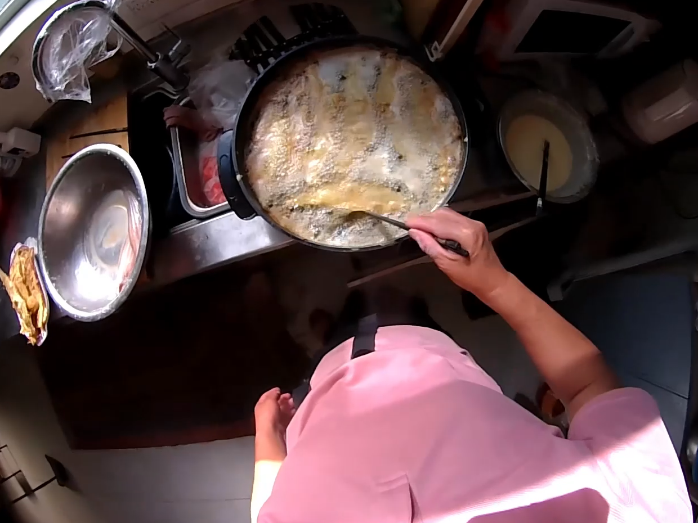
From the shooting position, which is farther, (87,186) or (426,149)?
(87,186)

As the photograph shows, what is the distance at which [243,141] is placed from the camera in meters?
0.56

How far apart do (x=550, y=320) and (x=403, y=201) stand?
0.961 feet

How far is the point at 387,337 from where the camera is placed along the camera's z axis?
18.94 inches

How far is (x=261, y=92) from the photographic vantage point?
0.56 metres

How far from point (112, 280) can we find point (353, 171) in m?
0.58

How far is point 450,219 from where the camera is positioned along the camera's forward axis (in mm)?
390

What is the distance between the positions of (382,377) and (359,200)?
29.5 cm

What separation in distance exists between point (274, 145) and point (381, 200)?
0.20 metres

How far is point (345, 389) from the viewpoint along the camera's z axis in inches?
14.56

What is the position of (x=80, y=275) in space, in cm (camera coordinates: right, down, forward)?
(-62.0, 2.8, 62.2)

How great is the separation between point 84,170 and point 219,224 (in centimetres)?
42.2

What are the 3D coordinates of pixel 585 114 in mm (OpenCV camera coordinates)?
(503, -317, 561)

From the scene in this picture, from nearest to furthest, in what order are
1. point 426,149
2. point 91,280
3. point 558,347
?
point 558,347, point 426,149, point 91,280

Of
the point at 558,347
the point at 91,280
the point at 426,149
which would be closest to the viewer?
the point at 558,347

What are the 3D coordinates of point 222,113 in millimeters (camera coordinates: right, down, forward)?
(-268, -318, 657)

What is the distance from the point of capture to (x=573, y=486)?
0.16 metres

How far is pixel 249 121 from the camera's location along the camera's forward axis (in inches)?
22.09

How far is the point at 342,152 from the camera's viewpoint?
0.55 metres

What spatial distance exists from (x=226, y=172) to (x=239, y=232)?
140 millimetres

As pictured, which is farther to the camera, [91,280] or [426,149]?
[91,280]

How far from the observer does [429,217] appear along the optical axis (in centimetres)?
39.5
